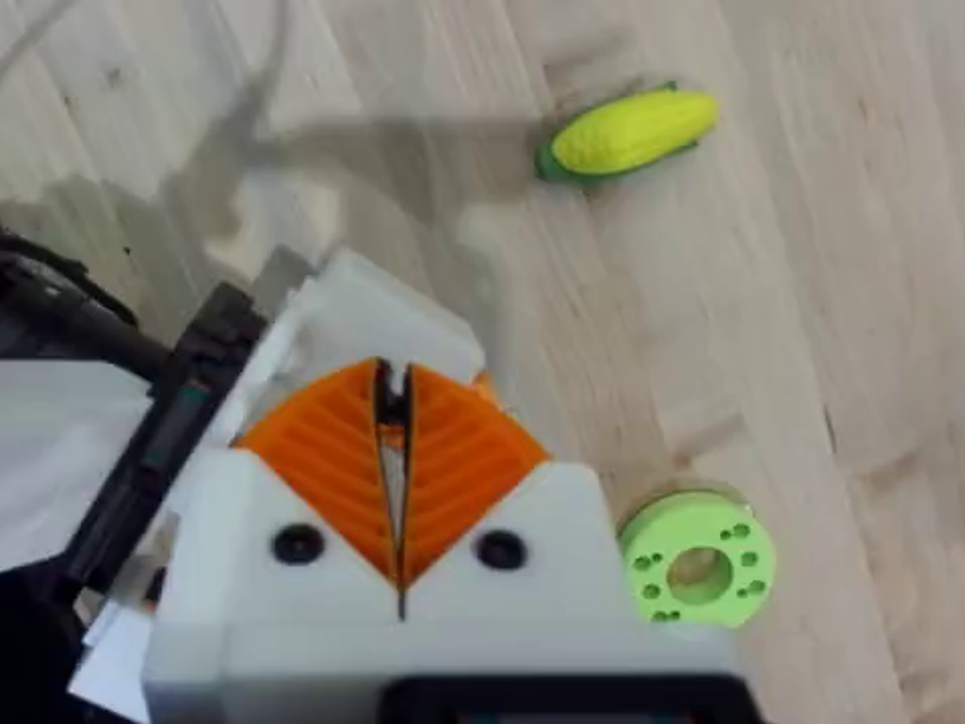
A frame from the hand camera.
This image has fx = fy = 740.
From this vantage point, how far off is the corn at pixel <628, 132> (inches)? 13.8 in
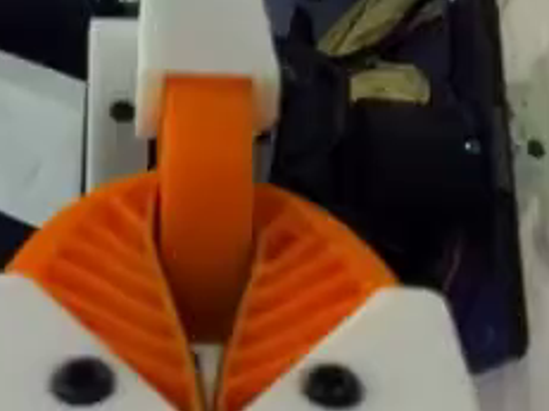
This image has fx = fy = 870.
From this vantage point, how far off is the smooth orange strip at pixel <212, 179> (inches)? 6.9 in
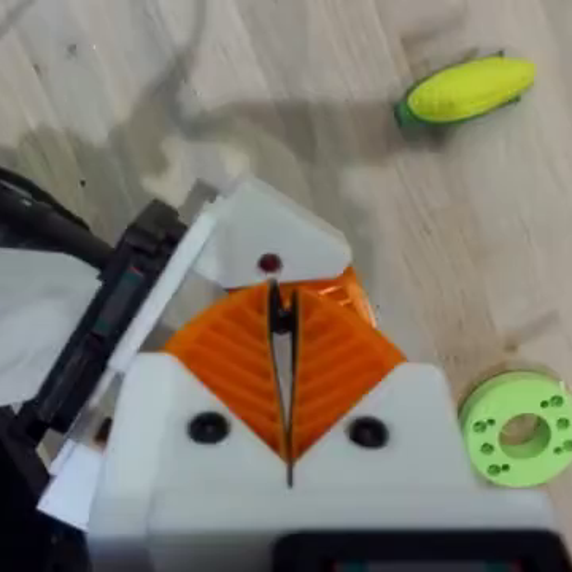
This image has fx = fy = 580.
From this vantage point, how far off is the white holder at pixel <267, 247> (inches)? 8.7 in
